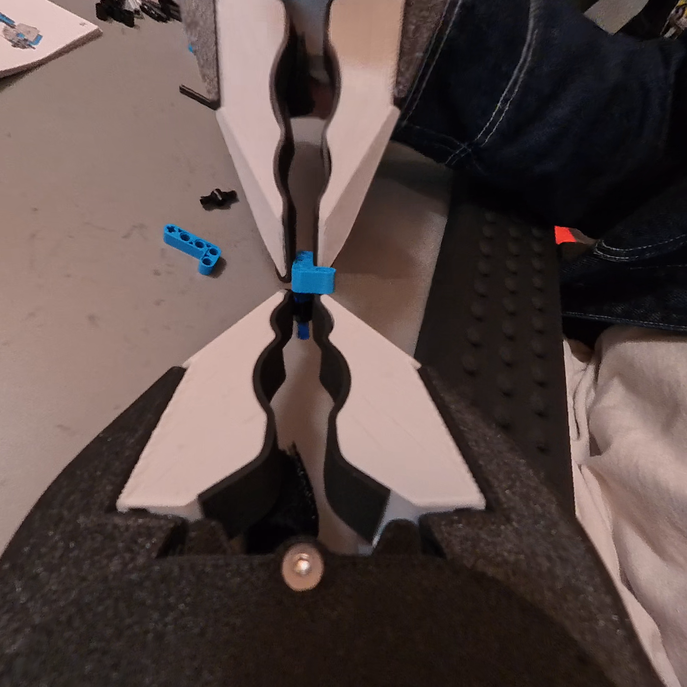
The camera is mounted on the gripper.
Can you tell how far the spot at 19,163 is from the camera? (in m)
0.170 meters
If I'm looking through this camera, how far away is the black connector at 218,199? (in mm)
211 millimeters
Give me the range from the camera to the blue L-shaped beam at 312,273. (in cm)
13.0 centimeters
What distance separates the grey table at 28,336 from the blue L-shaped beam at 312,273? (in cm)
12.0 centimeters
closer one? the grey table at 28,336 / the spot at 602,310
The grey table at 28,336
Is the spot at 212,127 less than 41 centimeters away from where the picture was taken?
Yes
